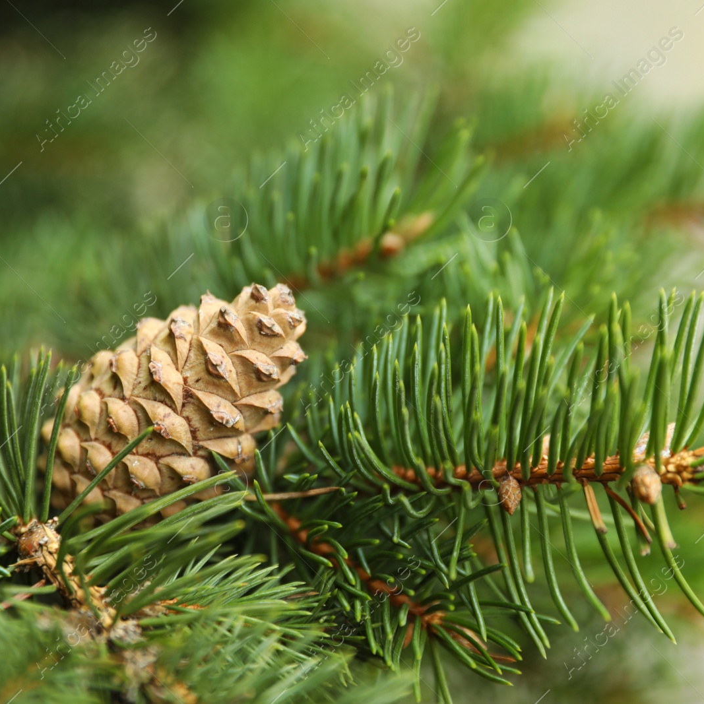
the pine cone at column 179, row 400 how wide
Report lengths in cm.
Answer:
about 2.8 centimeters
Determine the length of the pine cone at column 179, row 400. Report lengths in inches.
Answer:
about 2.0 inches
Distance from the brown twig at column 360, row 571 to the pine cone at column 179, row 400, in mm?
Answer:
about 42 millimeters
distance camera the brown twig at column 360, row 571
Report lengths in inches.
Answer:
about 5.7 inches
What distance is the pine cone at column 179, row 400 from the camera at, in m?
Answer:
about 0.137 meters
